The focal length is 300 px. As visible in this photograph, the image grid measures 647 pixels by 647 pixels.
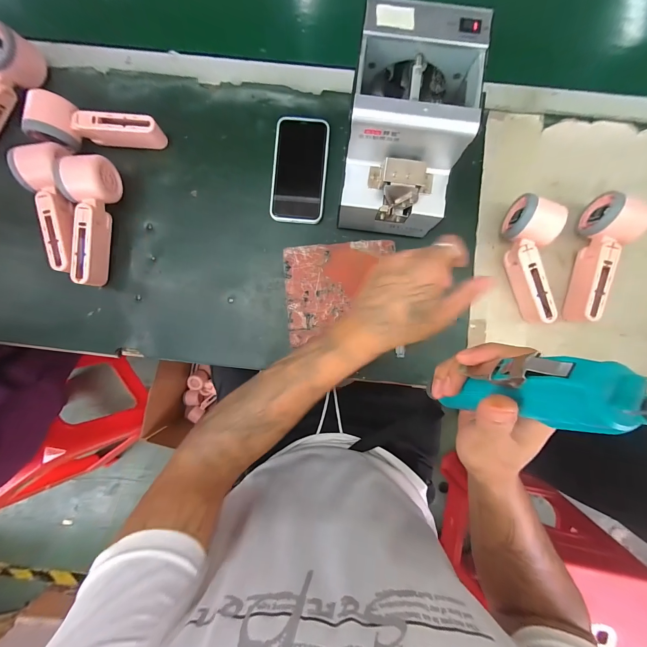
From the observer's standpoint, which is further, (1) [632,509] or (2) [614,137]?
(1) [632,509]

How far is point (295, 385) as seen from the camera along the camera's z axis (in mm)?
301

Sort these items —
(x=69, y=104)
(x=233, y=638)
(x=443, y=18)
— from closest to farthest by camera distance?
(x=233, y=638), (x=443, y=18), (x=69, y=104)

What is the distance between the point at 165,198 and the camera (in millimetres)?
430

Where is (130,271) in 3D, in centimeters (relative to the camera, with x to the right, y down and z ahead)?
(-28.4, -7.6, 43.3)

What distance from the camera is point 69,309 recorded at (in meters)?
0.57

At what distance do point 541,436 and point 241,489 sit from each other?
15.58 inches

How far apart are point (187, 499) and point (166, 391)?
2.573ft

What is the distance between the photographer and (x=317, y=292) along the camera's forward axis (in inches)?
15.15

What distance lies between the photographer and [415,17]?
0.28m

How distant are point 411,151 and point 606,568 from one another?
104.6 centimetres

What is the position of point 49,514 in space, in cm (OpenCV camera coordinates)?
(-106.2, 74.0, 114.4)

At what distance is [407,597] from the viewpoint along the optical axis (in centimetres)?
23.1

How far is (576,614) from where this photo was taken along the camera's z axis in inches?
11.95

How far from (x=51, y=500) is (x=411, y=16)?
1756mm

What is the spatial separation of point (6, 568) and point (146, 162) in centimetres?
155.9

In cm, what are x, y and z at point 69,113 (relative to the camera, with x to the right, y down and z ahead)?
(-33.9, -28.0, 39.3)

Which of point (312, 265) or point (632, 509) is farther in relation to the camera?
point (632, 509)

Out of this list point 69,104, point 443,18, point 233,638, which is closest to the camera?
point 233,638

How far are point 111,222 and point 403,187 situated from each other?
40.4cm

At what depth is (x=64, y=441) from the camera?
2.526 ft

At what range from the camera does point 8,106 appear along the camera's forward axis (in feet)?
1.35

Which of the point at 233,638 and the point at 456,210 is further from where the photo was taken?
the point at 456,210
